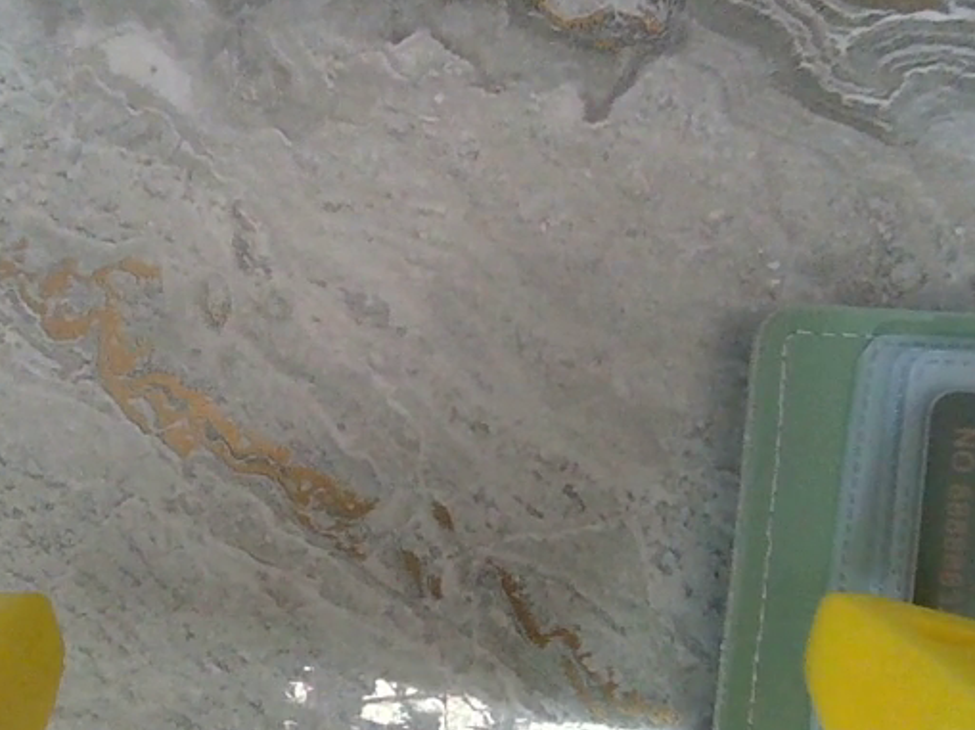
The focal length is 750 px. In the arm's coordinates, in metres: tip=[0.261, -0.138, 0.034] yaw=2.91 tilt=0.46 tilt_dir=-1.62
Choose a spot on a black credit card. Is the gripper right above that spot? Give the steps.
Black credit card: at (972, 539)
Where the gripper would land: (443, 586)
Offset right in the picture ≈ 0.068 m
Offset up in the picture ≈ 0.011 m
Picture right, in the arm's axes = (cos(yaw), sin(yaw)) = (cos(2.91), sin(2.91)) = (-0.973, 0.230)
Picture up, in the arm's axes = (-sin(yaw), cos(yaw)) = (-0.230, -0.973)
Move = offset right × picture right + offset up × picture up = 0.068 × (-0.973, 0.230) + 0.011 × (-0.230, -0.973) = (-0.069, 0.005) m
Target = tip + move = (0.261, -0.138) + (-0.069, 0.005) = (0.192, -0.133) m
Length of the move = √((-0.069)² + 0.005²) = 0.069 m
Lined up (within 0.02 m)? 0.069 ≥ 0.02, so no
